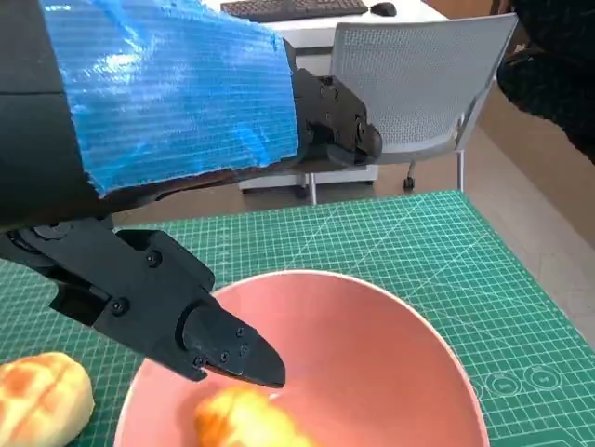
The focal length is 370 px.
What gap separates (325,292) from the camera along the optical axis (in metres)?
0.279

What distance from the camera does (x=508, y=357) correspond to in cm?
31.8

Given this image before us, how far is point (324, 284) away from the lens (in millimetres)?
277

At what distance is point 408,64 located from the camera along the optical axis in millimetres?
883

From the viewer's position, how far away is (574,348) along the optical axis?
32.1 centimetres

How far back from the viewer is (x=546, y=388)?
296 millimetres

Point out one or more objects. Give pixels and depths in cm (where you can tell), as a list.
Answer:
- bowl [372, 336]: 27.1 cm
- bread [246, 420]

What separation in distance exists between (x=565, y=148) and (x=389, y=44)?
163.7cm

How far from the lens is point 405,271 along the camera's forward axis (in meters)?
0.397

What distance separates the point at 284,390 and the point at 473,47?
2.965ft

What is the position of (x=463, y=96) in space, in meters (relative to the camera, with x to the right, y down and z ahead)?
(0.452, -0.349, 0.978)

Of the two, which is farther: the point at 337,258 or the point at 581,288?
the point at 581,288

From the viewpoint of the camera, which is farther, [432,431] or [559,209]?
[559,209]

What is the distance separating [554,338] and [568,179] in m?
1.779

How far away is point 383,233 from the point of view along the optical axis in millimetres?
446

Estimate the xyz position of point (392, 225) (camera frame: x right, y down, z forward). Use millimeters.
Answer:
(120, 0, 454)

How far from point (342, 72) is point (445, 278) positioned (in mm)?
669

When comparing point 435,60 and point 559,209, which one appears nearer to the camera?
point 435,60
